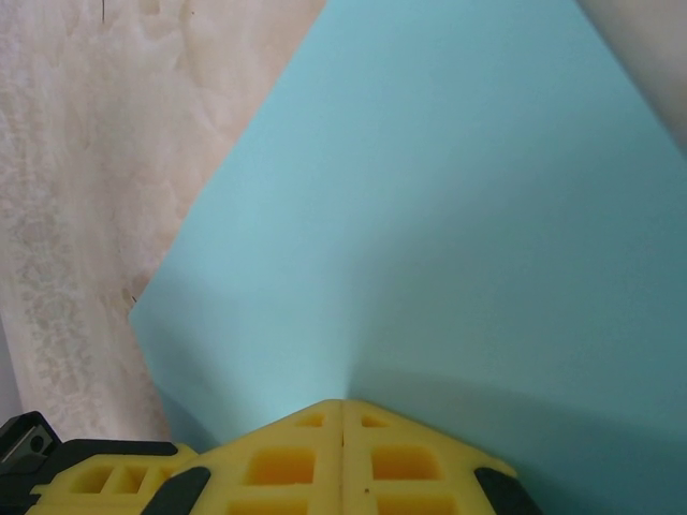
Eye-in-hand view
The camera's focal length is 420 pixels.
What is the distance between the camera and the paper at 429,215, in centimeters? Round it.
Roughly 7 centimeters.

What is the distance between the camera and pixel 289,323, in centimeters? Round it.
Roughly 10 centimeters.

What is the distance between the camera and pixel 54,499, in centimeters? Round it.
Roughly 12 centimeters.

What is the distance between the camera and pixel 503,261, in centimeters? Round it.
Roughly 6 centimeters.

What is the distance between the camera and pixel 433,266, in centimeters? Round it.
Roughly 7 centimeters.

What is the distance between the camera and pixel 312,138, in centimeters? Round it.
Roughly 9 centimeters.

